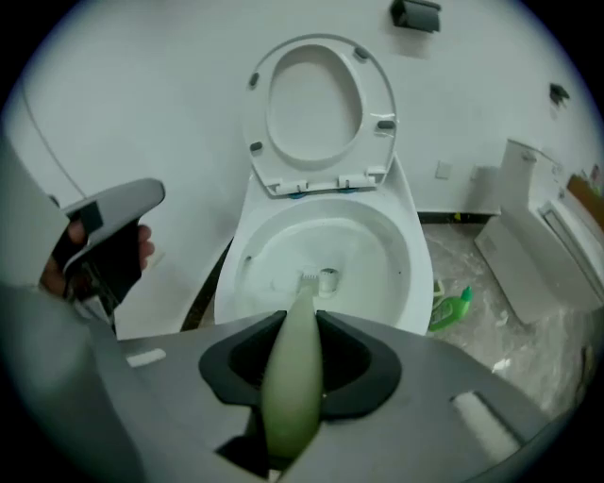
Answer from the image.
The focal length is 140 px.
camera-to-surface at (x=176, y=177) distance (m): 0.53
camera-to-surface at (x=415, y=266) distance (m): 0.18
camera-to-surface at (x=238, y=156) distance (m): 0.68
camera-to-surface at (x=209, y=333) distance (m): 0.06
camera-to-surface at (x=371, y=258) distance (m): 0.30
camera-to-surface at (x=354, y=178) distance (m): 0.31
